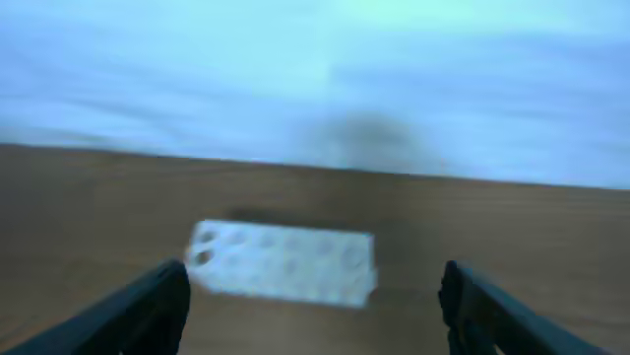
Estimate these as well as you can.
**distance camera the spot at pixel (422, 308)
Measure in centimetres. Round it.**
That's 36 centimeters.

**How far from the camera would you say the spot at pixel (217, 199) is (centimetres)? Round it.**
It's roughly 45 centimeters from the lens.

**I'm wondering how far the spot at pixel (422, 308) is from the spot at pixel (217, 199). Measure in centimetres. Round it.**
Somewhere around 30 centimeters.

**Measure how far the spot at pixel (20, 287) and the spot at pixel (89, 175) are from each other. Measure in centimetres. Round it.**
17 centimeters or so.

**Give the depth of the spot at pixel (492, 301) relative to the camera. Measure in centimetres. Round it.**
Its depth is about 7 centimeters.

**What's the distance to the spot at pixel (89, 175) from the camera position (centimetres)? Round it.**
It's roughly 48 centimeters from the lens.

